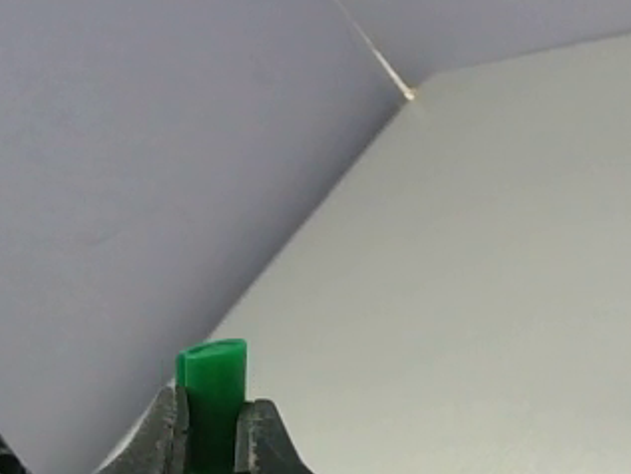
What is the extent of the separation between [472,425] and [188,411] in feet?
1.200

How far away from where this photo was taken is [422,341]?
559 mm

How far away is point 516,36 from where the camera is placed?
2.578 ft

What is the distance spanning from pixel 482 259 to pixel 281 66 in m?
0.396

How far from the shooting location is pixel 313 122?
912 mm

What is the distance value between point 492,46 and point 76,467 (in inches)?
23.65

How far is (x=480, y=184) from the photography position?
0.670 meters

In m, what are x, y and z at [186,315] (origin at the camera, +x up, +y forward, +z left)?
(-0.085, 0.838, 0.140)

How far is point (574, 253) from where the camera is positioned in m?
0.529

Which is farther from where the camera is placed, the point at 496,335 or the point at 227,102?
the point at 227,102

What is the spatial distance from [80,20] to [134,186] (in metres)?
0.166

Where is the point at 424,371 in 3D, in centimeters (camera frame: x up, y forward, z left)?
(-9.2, 53.4, -7.4)

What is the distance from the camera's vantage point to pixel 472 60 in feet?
2.792

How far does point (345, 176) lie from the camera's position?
2.812 ft

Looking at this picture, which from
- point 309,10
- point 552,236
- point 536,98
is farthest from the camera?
point 309,10

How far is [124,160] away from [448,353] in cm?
41.8

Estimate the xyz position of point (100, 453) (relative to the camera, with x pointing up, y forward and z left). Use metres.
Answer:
(-0.227, 0.792, 0.226)

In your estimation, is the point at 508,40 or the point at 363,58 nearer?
the point at 508,40

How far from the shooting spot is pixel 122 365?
802mm

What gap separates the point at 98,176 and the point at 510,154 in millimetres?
394

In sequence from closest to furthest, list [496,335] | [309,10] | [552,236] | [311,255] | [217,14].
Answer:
[496,335], [552,236], [311,255], [217,14], [309,10]

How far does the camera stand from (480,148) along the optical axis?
0.714 m
